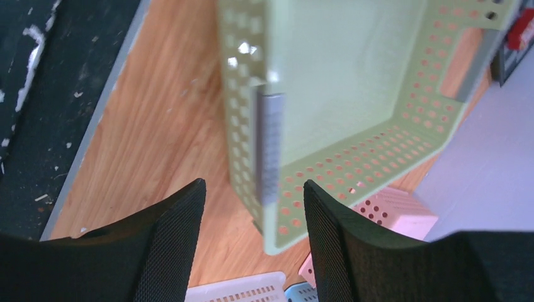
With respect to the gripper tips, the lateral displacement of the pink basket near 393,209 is two hundred two millimetres to the right.
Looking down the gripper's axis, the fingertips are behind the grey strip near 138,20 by eighty-one millimetres.
